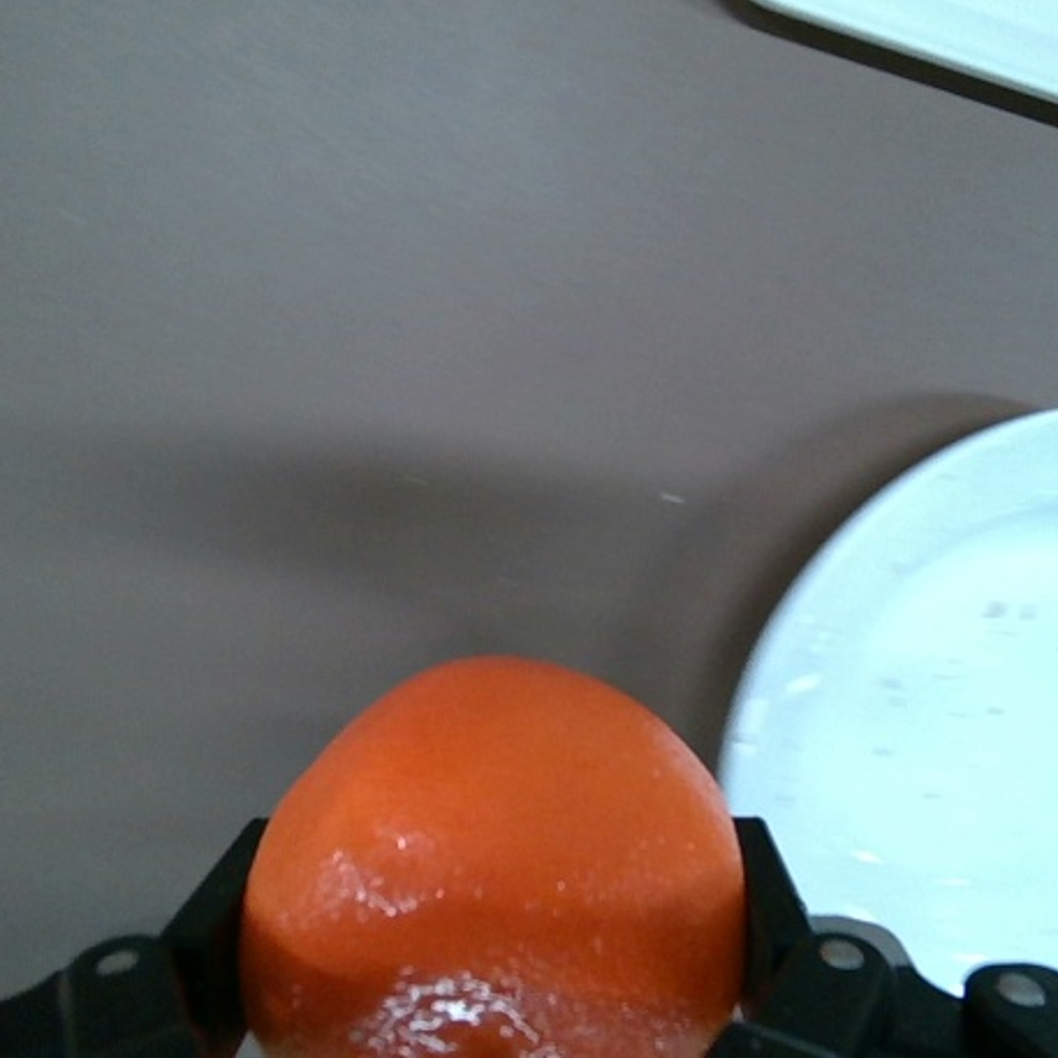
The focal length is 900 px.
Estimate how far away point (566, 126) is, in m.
0.235
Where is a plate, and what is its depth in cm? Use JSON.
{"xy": [1010, 732], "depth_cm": 29.5}
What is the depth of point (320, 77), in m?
0.221
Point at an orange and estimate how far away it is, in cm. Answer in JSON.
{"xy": [496, 873], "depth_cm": 10.6}
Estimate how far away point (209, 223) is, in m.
0.224
